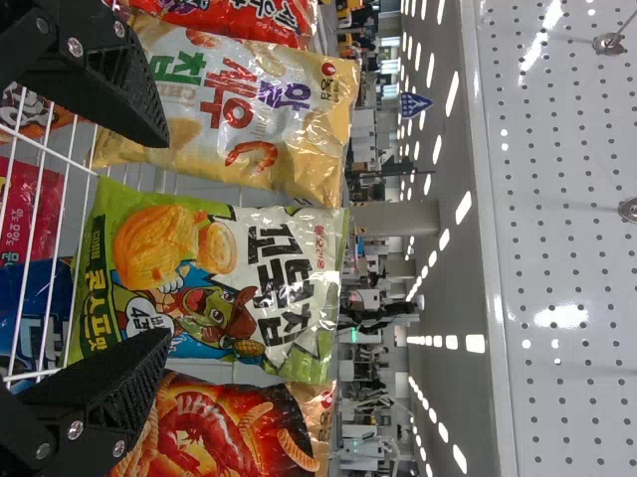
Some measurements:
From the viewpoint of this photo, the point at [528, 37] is 16.5 in away.
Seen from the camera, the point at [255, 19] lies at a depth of 16.5 in.
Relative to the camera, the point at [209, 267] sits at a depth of 13.2 in.
